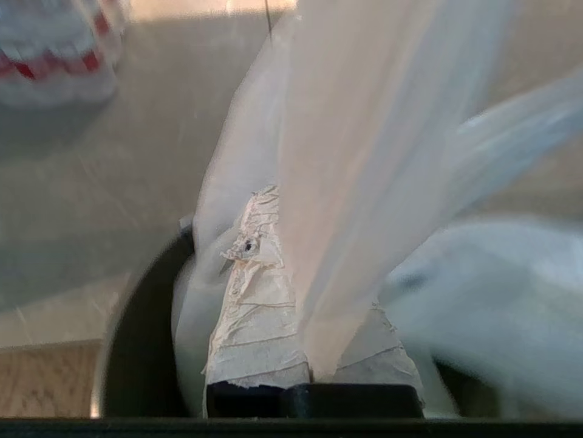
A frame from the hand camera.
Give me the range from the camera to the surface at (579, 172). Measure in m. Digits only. 0.617
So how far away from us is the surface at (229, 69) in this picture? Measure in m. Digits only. 0.655
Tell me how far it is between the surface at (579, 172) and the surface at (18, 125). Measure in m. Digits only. 0.858
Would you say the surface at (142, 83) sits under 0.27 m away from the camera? No
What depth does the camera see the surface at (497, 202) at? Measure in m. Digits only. 0.581
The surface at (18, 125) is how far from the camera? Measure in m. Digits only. 0.583
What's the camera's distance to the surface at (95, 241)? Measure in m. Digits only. 0.517
